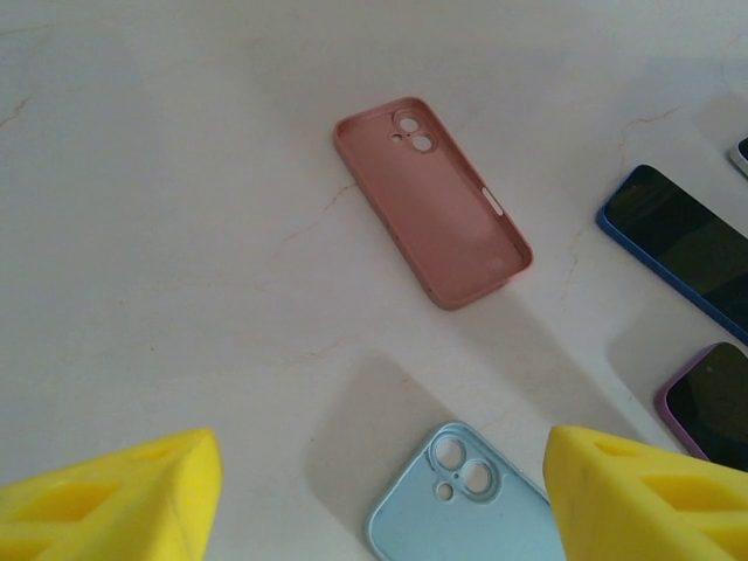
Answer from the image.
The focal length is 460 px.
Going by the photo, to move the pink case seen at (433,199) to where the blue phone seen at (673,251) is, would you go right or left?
right

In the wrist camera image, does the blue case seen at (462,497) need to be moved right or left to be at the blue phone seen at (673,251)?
right

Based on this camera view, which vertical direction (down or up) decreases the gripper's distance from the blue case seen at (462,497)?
down

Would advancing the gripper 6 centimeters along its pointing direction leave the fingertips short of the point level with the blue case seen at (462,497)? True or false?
True

